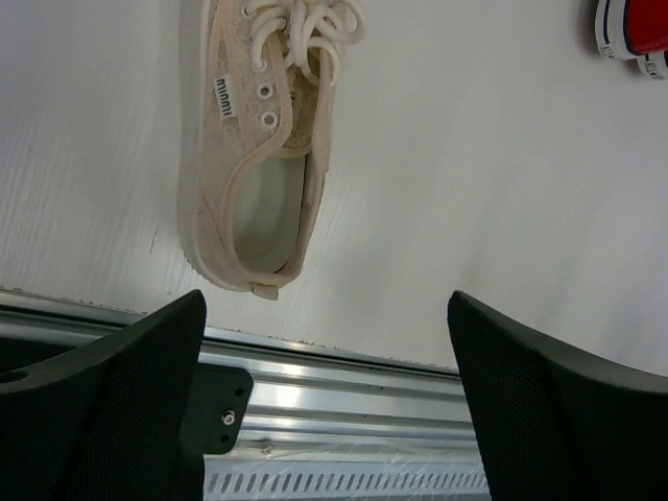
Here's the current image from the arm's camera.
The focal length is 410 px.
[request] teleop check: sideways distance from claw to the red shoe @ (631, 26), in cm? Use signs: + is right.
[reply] 25.6
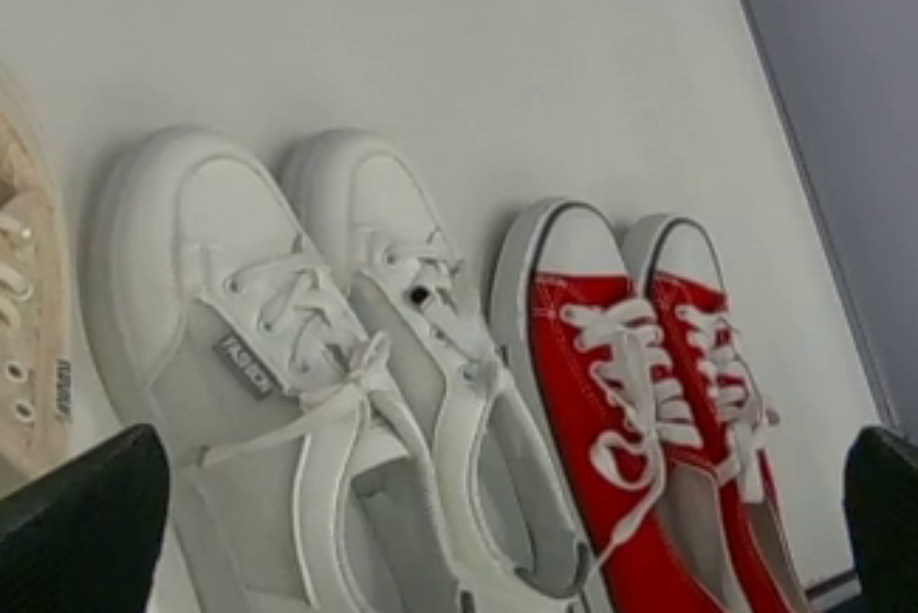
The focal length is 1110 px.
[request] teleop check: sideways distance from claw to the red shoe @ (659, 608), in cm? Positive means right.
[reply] 6.8
